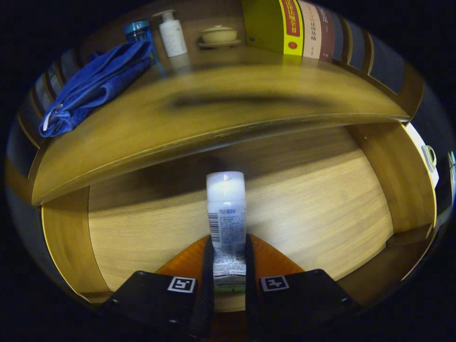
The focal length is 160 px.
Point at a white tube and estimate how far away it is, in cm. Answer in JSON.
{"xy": [226, 213], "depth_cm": 10.7}
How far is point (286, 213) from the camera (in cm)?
14.1
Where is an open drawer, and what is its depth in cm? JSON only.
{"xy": [302, 199], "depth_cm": 14.5}
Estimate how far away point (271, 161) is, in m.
0.161
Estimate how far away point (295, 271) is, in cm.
6.7
